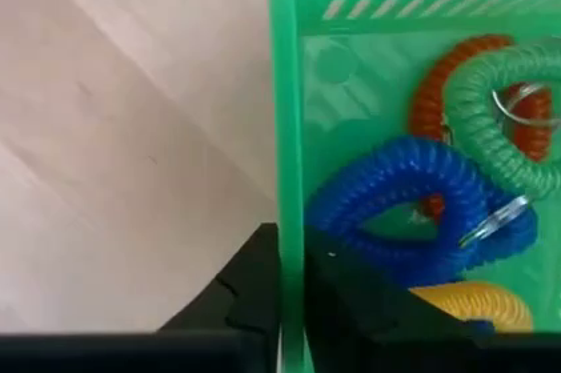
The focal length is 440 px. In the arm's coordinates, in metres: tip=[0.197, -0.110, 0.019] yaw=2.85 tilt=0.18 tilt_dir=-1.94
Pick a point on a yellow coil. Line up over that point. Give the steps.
Yellow coil: at (473, 300)
Where the gripper would land: (281, 207)
Error right in the image ≈ 0.054 m
Error up in the image ≈ -0.021 m
Image right, in the arm's axes = (cos(yaw), sin(yaw)) = (cos(2.85), sin(2.85)) = (-0.958, 0.287)
Image up, in the arm's axes = (-sin(yaw), cos(yaw)) = (-0.287, -0.958)
Move = error right · image right + error up · image up = 0.054 · (-0.958, 0.287) + (-0.021) · (-0.287, -0.958) = (-0.046, 0.036) m
Goal = tip + move = (0.197, -0.110) + (-0.046, 0.036) = (0.151, -0.074) m
Length of the move = √((-0.046)² + 0.036²) = 0.058 m
Lined up already (within 0.02 m)? 0.058 ≥ 0.02, so no
